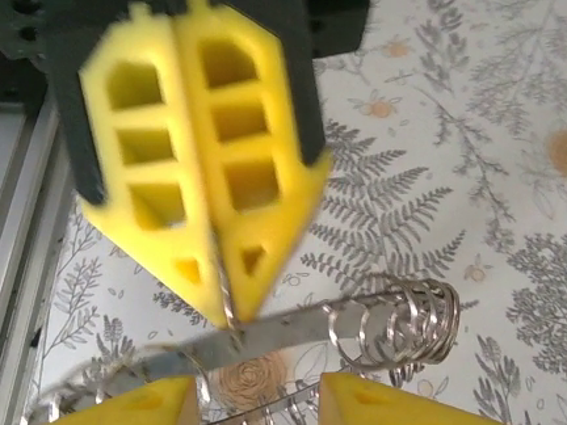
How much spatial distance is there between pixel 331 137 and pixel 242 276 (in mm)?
248

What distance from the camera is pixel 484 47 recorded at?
383 millimetres

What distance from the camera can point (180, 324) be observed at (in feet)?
0.91

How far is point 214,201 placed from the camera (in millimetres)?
100

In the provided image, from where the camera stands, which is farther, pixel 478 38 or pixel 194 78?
pixel 478 38

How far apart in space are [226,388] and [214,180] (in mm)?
190

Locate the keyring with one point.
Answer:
(292,335)

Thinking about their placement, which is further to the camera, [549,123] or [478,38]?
[478,38]

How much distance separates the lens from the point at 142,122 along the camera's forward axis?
0.319 feet

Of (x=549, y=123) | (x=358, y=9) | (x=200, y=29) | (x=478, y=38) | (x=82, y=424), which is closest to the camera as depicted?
(x=82, y=424)

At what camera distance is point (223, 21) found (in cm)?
9.7

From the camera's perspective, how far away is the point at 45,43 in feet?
0.32

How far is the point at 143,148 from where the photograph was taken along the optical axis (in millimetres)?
103

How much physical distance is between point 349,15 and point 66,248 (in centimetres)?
22.4

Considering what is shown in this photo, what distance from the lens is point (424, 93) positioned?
14.16 inches

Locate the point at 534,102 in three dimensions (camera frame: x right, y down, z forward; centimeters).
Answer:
(17.3, -7.6, 36.0)

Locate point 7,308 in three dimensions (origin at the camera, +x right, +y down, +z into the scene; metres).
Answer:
(-0.157, 0.055, 0.281)
